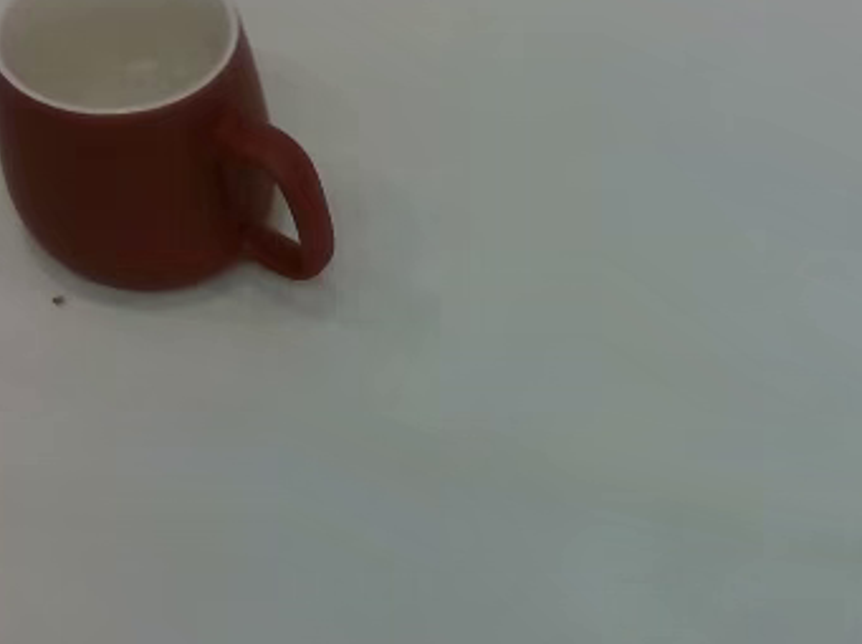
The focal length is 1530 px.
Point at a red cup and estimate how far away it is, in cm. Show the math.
Pixel: (142, 160)
Edge pixels: (18, 206), (260, 85)
Span in the image = √((260 − 18)² + (206 − 85)²) = 271 px
Physical span ≈ 9.8 cm
Distance = focal length × physical span / span in the image = 1530 × 9.8 / 271 = 55.3 cm
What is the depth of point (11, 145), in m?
0.533
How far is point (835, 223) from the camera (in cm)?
63.2
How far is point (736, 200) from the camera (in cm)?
63.4
